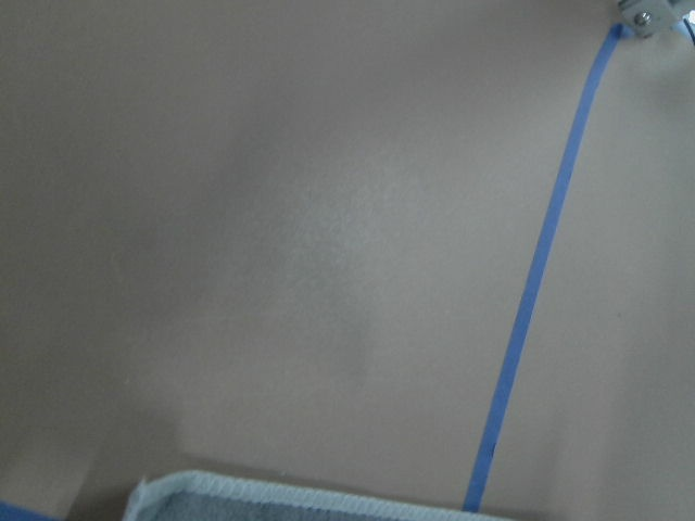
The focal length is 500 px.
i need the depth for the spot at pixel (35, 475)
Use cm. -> 14.6 centimetres
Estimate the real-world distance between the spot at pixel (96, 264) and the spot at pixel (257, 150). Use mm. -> 71 millimetres
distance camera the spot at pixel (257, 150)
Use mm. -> 193 millimetres
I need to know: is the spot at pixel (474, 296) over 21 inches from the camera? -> no
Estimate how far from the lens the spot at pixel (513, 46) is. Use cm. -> 27.4 centimetres
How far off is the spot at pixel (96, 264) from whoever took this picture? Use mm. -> 160 millimetres
